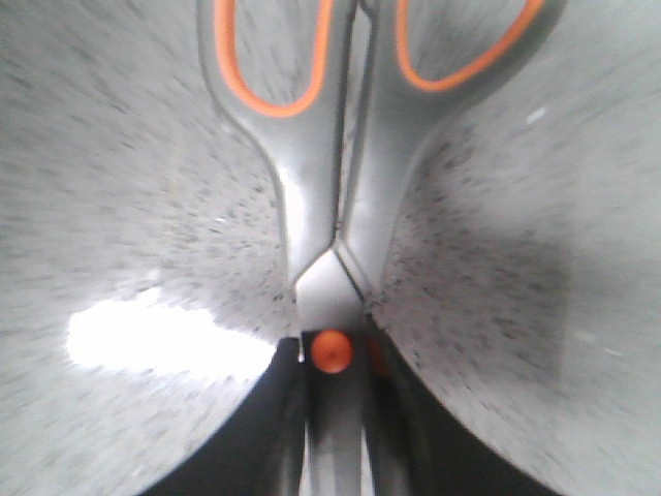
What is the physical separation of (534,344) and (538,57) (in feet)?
0.356

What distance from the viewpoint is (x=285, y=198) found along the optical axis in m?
0.110

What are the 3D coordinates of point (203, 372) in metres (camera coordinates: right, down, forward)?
(-0.047, 0.053, 0.196)

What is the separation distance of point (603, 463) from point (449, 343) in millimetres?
77

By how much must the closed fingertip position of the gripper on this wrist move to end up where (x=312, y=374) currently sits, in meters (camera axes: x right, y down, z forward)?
(-0.006, -0.002, -0.008)

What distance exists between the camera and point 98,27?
188mm

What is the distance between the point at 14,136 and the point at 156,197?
2.21 inches

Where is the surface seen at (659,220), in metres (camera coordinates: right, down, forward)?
(0.126, -0.006, 0.195)

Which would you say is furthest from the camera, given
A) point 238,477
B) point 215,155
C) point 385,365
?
point 215,155

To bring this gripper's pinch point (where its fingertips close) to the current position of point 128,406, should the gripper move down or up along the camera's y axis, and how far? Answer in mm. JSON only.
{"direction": "down", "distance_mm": 33}

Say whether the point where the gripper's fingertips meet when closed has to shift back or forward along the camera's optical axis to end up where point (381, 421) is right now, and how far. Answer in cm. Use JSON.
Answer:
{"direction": "back", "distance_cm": 2.7}

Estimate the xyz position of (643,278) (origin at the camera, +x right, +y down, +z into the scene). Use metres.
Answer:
(0.121, 0.016, 0.196)

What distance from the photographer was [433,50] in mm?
188

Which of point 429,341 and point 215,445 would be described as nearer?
point 215,445

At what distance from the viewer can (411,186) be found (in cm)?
19.2

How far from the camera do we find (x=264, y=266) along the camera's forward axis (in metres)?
0.194

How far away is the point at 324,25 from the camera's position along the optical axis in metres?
0.105

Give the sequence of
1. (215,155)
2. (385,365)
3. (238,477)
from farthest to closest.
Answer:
(215,155)
(385,365)
(238,477)

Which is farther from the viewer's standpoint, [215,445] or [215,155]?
[215,155]

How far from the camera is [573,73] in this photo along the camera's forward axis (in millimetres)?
192

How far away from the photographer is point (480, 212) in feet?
0.637

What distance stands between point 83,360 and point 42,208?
59 millimetres

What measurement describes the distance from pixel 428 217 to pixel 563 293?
6.0 centimetres

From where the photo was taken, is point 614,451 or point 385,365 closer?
point 385,365

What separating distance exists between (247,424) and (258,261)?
0.387ft

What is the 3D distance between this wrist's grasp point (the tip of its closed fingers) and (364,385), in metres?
0.011

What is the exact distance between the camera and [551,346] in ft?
0.647
